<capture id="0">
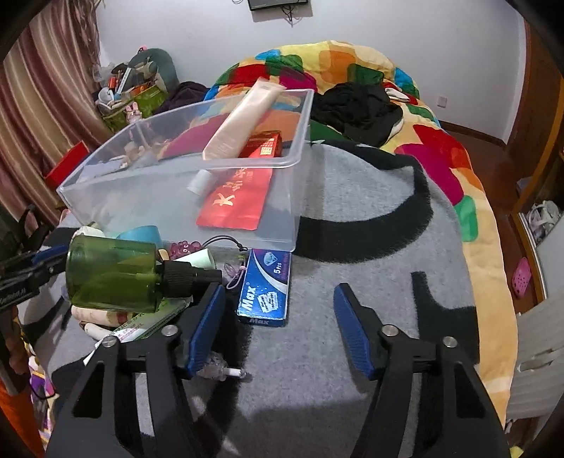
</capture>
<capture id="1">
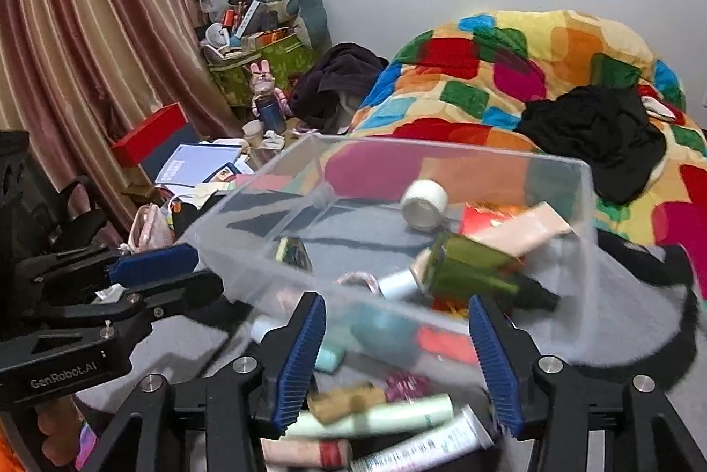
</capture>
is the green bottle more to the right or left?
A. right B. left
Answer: A
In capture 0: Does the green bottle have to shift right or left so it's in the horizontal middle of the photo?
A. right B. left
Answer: A
